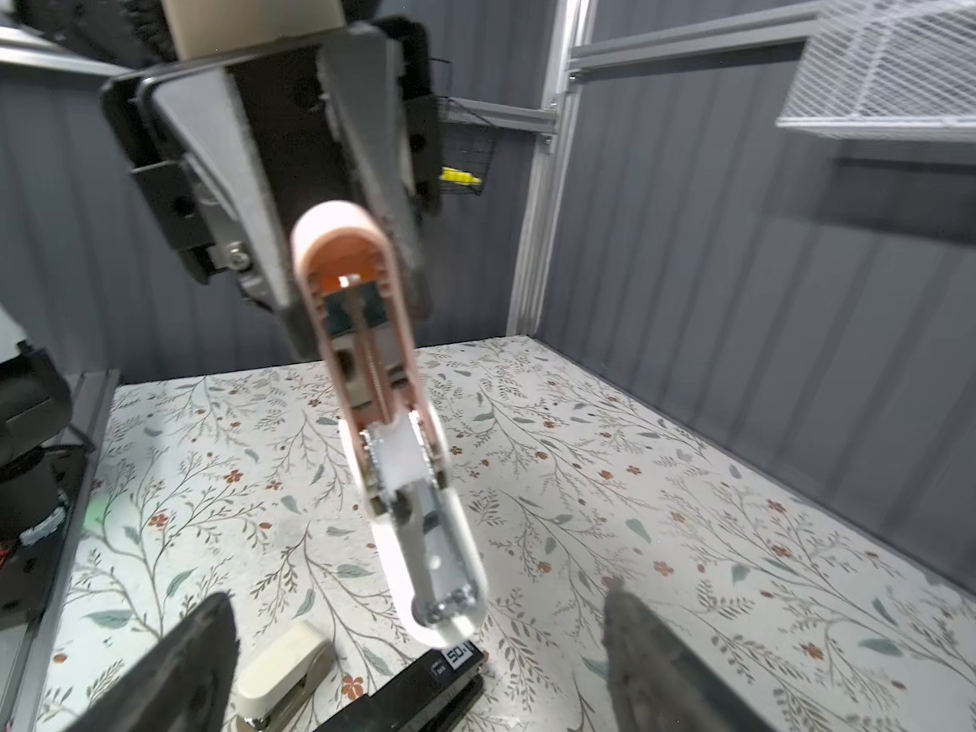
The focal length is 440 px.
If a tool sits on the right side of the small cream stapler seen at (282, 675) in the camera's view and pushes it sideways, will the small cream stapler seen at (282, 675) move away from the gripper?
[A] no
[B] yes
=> [B] yes
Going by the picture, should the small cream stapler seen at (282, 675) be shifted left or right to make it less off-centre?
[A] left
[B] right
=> [B] right
